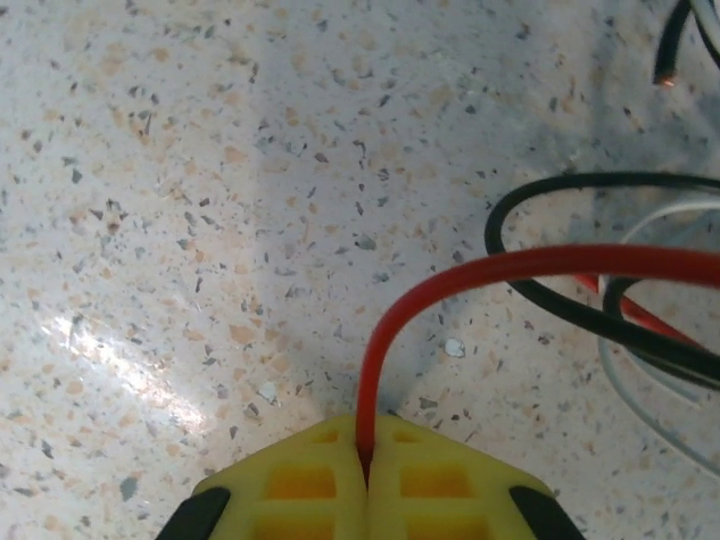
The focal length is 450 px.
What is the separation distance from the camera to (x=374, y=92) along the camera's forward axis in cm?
9.7

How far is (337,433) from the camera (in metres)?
0.081

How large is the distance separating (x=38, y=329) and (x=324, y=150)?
0.231ft

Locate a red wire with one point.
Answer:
[450,276]

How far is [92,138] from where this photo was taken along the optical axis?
93 mm

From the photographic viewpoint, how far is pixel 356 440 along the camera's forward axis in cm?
7.8

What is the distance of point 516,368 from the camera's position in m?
0.098

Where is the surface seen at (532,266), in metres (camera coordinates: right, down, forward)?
(0.020, 0.000, 0.052)

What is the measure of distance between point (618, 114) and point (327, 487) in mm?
99

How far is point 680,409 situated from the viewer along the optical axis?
10.1 cm

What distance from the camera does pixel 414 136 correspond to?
0.318 feet

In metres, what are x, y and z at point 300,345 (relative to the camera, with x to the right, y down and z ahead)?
(-0.013, 0.016, 0.095)

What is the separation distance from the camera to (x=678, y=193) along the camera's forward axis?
10.0 centimetres

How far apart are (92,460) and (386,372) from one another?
0.064 meters

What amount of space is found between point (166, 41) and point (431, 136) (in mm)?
60
